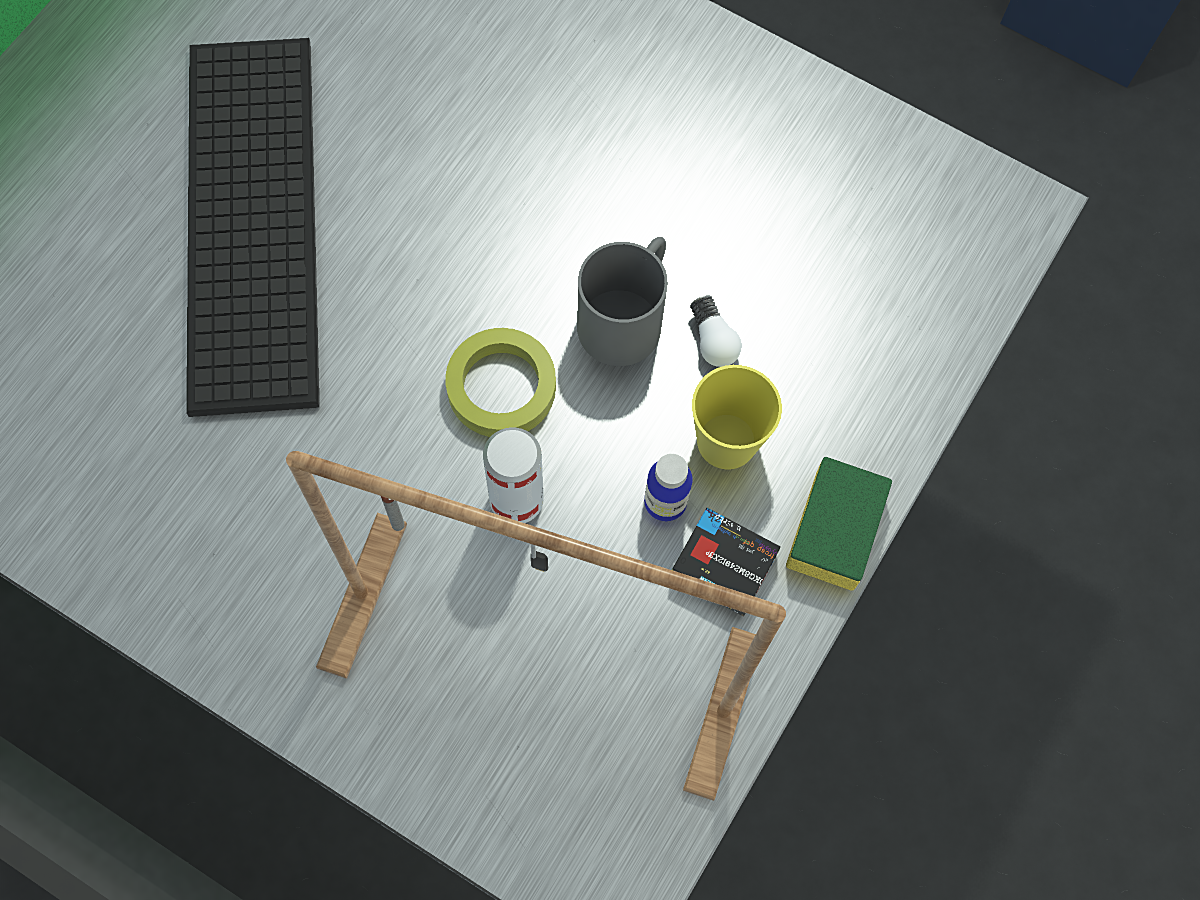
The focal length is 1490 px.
- How much further away from here is point column 405, row 846 than the cup located at column 734, row 414 (feet)? Answer in JSON.
- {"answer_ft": 2.0}
- Give me the direct distance from the cup located at column 734, row 414 to the bottle located at column 668, row 488. I need it in feet. Answer in JSON.
- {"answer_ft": 0.5}
- is the camera less than 3 feet away from point column 337, row 651
Answer in JSON.
- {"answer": false}
- Find out if the mug located at column 622, row 296 is farther than 10 feet from the camera
Answer in JSON.
- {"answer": false}
- Who's farther from the camera here, point column 998, row 599 or the bottle located at column 668, row 488? Answer in JSON.
- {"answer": "point column 998, row 599"}
- What distance separates the keyboard located at column 251, row 229 from the camera (feet)? Answer in JSON.
- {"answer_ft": 5.1}
- For my depth test, please say which of point column 1107, row 880 and point column 658, row 590 is the farther object. Answer in JSON.
- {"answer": "point column 1107, row 880"}
